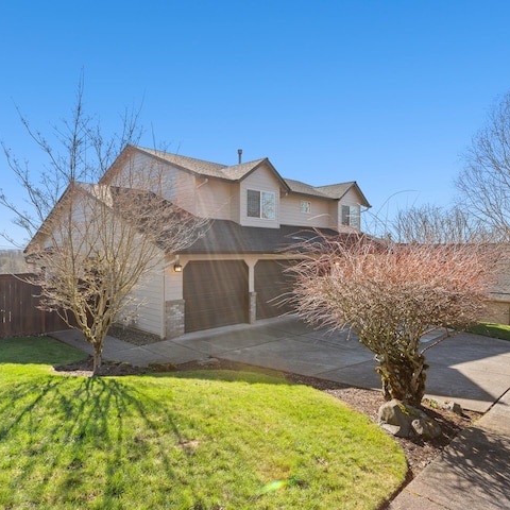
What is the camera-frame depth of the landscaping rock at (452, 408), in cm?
516.0
